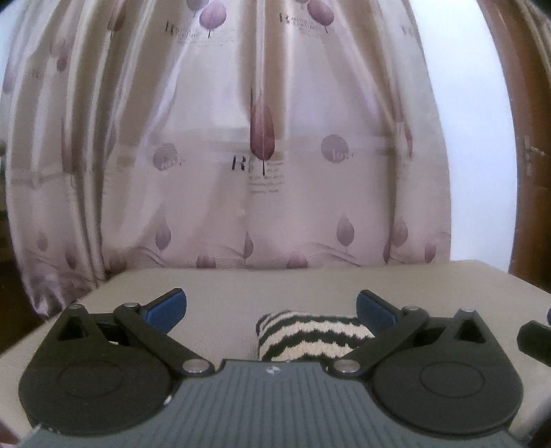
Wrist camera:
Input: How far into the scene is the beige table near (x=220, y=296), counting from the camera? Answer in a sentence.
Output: The camera depth at the beige table near (x=220, y=296) is 53.6 cm.
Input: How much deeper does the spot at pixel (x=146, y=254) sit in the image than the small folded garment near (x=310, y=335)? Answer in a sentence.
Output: The camera's distance to the spot at pixel (x=146, y=254) is greater than its distance to the small folded garment near (x=310, y=335) by 47.2 cm.
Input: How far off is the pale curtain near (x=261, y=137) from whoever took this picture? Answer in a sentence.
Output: The distance between the lens and the pale curtain near (x=261, y=137) is 60.3 cm.
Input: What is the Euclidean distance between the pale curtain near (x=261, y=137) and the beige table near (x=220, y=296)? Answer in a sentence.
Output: A string stretched from the pale curtain near (x=261, y=137) to the beige table near (x=220, y=296) would measure 38.3 cm.
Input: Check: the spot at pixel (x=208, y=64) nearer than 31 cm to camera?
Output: no
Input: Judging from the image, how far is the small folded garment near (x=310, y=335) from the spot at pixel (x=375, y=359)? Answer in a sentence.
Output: As the crow flies, the small folded garment near (x=310, y=335) to the spot at pixel (x=375, y=359) is 19.5 cm.
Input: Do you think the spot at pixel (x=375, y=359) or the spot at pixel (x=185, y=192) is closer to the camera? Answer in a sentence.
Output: Between the spot at pixel (x=185, y=192) and the spot at pixel (x=375, y=359), the nearer to the camera turns out to be the spot at pixel (x=375, y=359).
